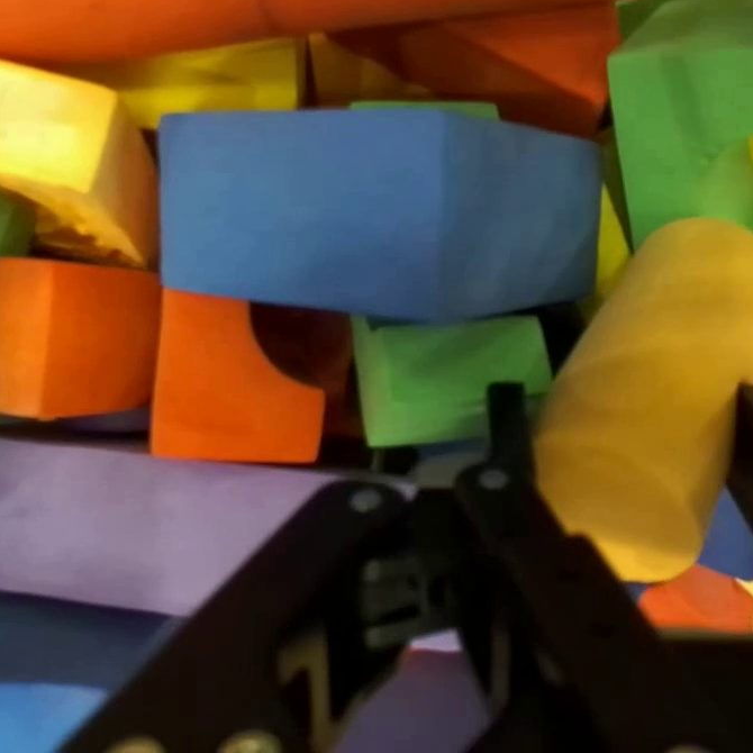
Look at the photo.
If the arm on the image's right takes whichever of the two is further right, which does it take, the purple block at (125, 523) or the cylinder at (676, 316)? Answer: The cylinder.
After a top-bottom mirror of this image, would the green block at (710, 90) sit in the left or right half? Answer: Right.
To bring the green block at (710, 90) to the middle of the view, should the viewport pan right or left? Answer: Right.
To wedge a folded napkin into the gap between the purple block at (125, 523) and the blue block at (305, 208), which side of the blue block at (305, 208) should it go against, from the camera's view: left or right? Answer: Left.
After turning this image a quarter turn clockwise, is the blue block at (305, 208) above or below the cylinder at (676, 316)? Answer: Above.
